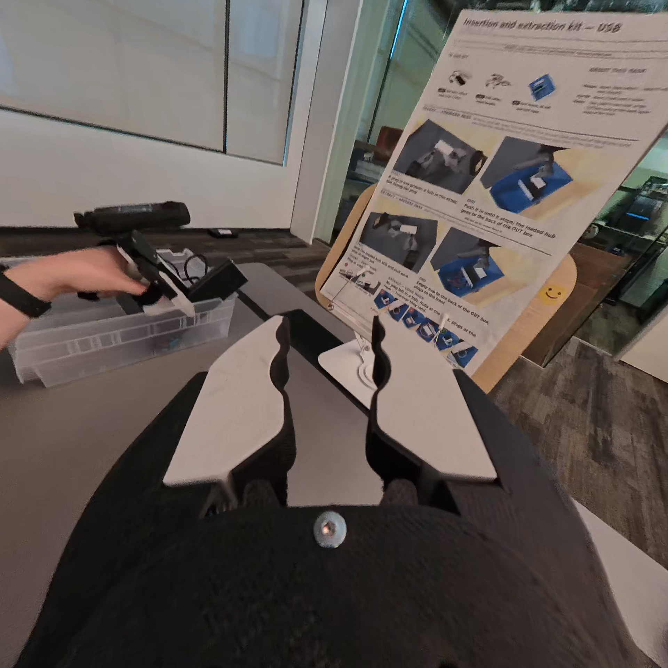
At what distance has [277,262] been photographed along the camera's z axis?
281.9 cm

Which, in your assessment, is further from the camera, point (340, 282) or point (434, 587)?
point (340, 282)

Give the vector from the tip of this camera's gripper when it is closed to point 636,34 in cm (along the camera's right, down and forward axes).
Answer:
(30.9, -29.7, 14.0)

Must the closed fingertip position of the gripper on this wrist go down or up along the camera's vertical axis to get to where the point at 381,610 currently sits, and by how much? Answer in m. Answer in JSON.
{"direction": "down", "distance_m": 0.048}

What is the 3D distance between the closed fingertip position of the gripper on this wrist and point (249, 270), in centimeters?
75.3

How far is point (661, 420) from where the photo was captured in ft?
7.154

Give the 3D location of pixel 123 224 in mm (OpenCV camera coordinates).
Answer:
(-274, -143, 365)

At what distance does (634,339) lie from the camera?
2830 mm

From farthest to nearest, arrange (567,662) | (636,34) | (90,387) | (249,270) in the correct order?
1. (249,270)
2. (90,387)
3. (636,34)
4. (567,662)

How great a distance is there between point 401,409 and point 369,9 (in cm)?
397.2

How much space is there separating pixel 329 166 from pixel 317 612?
3879mm

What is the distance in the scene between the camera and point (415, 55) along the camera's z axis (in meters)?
3.709

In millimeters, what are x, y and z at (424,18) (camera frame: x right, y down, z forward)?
(1123, -3923, 3486)

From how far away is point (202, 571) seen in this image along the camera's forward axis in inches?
1.78

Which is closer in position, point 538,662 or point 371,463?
point 538,662

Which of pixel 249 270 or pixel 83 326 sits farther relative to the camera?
pixel 249 270

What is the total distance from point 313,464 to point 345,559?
38.0 centimetres

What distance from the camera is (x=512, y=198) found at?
0.350m

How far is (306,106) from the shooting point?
299.1 centimetres

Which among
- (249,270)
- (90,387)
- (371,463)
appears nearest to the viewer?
(371,463)

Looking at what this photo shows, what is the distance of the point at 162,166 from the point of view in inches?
94.63

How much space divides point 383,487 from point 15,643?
362mm

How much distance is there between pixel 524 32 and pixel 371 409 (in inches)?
20.31

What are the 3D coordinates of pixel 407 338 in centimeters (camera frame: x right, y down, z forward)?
(2.9, 0.2, 10.9)

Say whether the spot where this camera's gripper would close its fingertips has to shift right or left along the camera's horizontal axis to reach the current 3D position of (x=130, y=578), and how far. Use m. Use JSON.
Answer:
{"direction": "left", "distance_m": 0.031}

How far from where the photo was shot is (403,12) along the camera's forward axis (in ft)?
10.720

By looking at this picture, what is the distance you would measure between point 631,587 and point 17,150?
323.1cm
